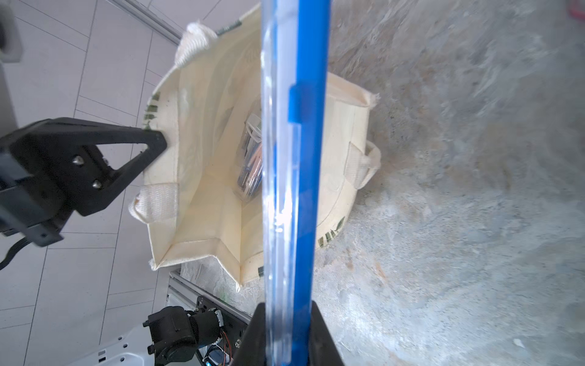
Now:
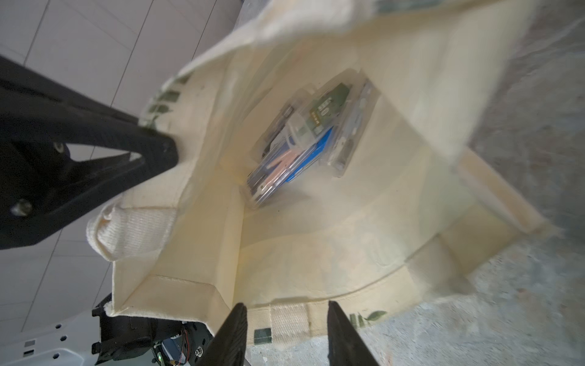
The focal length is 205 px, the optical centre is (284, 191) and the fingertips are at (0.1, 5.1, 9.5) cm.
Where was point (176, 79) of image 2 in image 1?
[153, 97]
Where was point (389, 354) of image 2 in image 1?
[378, 264]
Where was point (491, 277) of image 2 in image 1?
[425, 167]
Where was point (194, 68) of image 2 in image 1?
[159, 89]
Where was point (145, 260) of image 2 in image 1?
[168, 226]
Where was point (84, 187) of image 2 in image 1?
[122, 173]
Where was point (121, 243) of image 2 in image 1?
[149, 210]
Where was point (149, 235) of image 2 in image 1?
[164, 203]
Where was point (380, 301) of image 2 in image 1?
[340, 212]
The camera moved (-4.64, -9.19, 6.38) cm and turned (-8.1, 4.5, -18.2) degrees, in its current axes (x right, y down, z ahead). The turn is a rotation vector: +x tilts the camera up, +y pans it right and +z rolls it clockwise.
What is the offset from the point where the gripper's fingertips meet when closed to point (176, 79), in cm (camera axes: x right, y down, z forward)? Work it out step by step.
Match in image 1: (153, 97)
Lens distortion: small, but non-square pixels can throw off triangulation
Depth by eye ≈ 8.1 cm
Right of the camera ≈ -4.2 cm
Down from the camera ≈ -4.1 cm
From the fingertips = (right, down, depth) - fingertips = (-4.2, -4.1, 8.1) - (0.1, 5.1, 9.5) = (-4.3, -9.2, -1.4) cm
Would closing now pinch that exact spot? no
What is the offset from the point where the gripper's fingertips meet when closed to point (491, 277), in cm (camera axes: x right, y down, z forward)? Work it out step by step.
Match in image 1: (425, 167)
Lens distortion: small, but non-square pixels can throw off triangulation
Depth by eye ≈ 21.0 cm
Right of the camera ≈ 21.3 cm
Down from the camera ≈ 8.1 cm
From the fingertips = (right, down, depth) - fingertips = (21.3, 8.1, 21.0) - (0.1, 5.1, 9.5) = (21.2, 3.0, 11.5) cm
Would closing now pinch that exact spot? no
